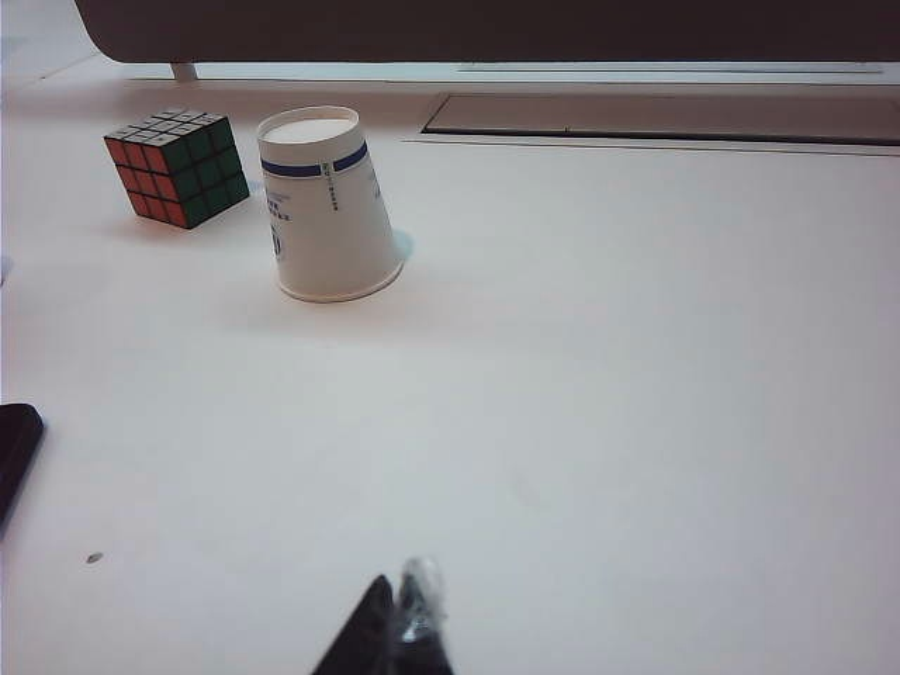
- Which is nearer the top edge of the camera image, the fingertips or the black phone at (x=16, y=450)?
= the black phone at (x=16, y=450)
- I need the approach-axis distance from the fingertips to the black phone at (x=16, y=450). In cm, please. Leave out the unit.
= 13.6
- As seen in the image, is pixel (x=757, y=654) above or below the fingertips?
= below
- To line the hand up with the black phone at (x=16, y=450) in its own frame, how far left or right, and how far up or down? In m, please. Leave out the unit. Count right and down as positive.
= [-0.178, 0.098]
